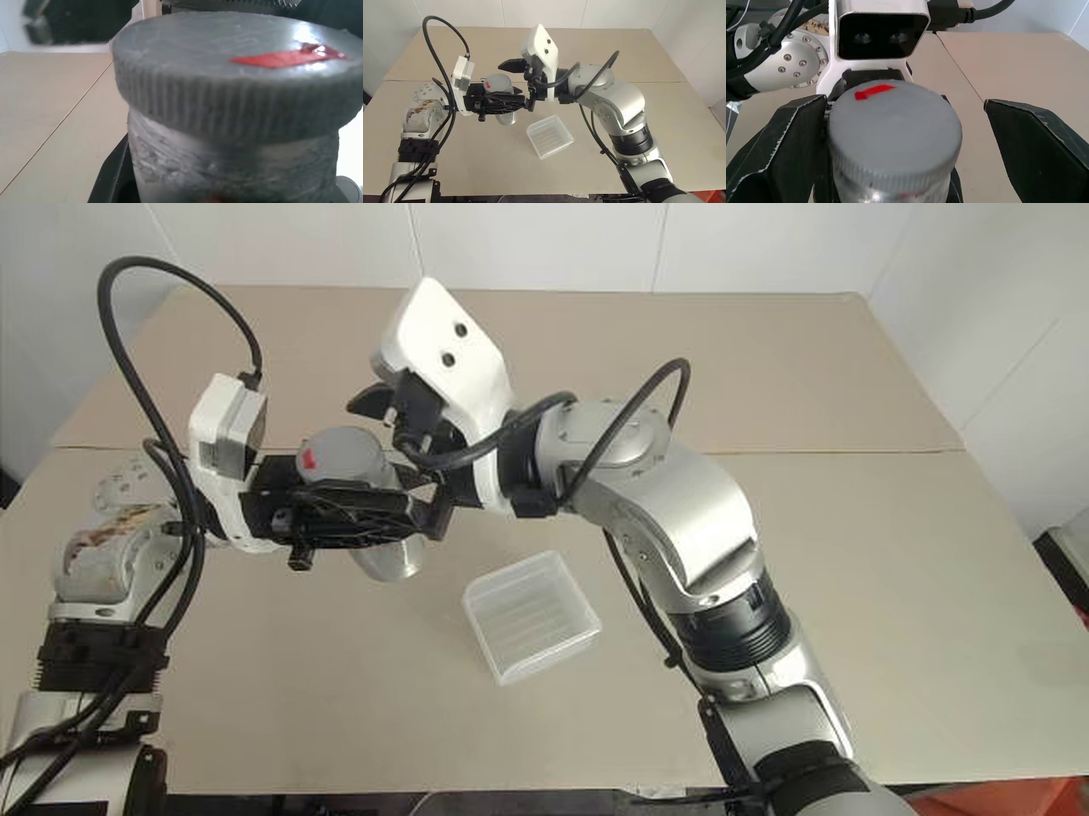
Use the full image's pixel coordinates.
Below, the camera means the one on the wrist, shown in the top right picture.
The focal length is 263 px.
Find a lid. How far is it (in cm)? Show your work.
Position in the image: (893, 125)
Endpoints: (830, 136), (962, 136)
Size in pixels = 962 - 830 = 132 px
True size ≈ 4.3 cm
Depth = focal length · true size / size in pixels = 263 · 4.3 / 132 = 8.6 cm
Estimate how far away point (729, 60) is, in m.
0.204
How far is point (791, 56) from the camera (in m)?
0.204
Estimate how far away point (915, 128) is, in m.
0.086
